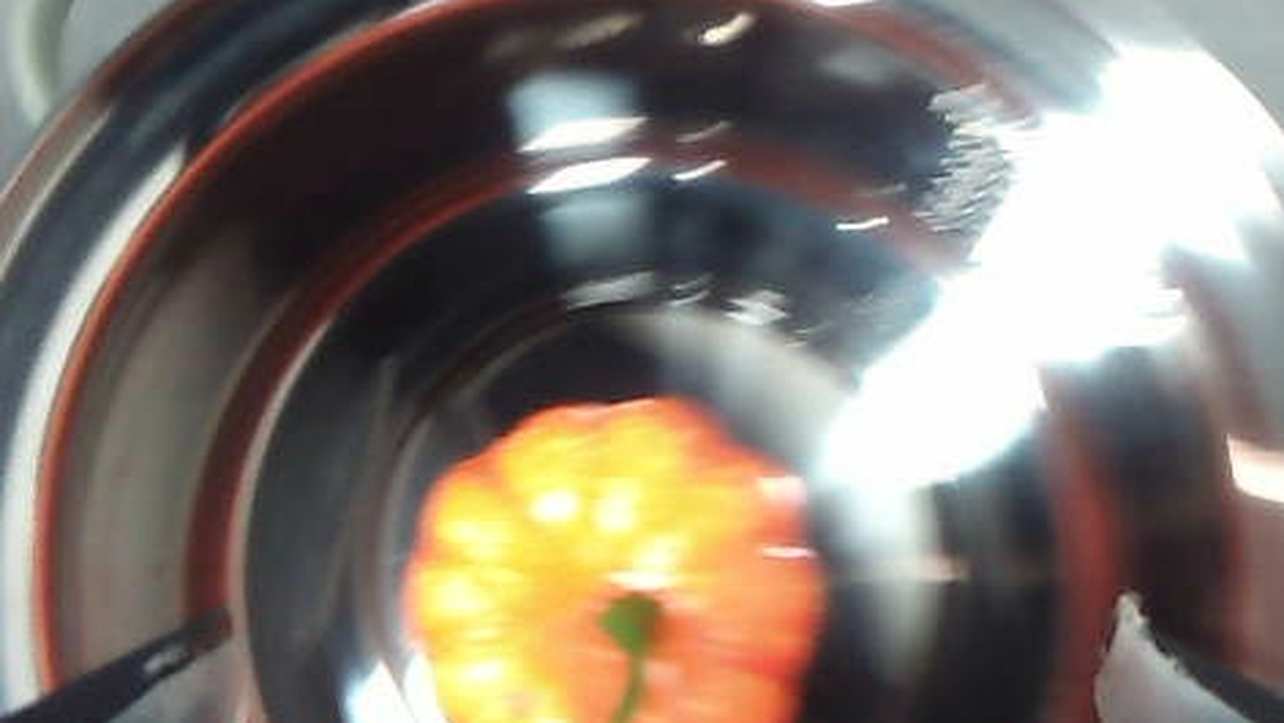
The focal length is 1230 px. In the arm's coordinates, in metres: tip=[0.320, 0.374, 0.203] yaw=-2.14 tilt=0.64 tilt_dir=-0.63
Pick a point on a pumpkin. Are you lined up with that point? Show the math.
Pumpkin: pixel (614, 601)
Spot straight below the gripper: (649, 680)
Offset right in the image: about -0.006 m
Offset up in the image: about 0.014 m
Image right, in the arm's axes = (cos(yaw), sin(yaw)) = (cos(-2.14), sin(-2.14)) = (-0.539, -0.842)
Image up, in the arm's axes = (-sin(yaw), cos(yaw)) = (0.842, -0.539)
Move = offset right * image right + offset up * image up = -0.006 * (-0.539, -0.842) + 0.014 * (0.842, -0.539) = (0.015, -0.002) m
Target = tip + move = (0.320, 0.374) + (0.015, -0.002) = (0.335, 0.372) m
Distance to move = sqrt(0.015^2 + (-0.002)^2) = 0.015 m
Lined up (within 0.02 m)? 0.015 < 0.02, so yes
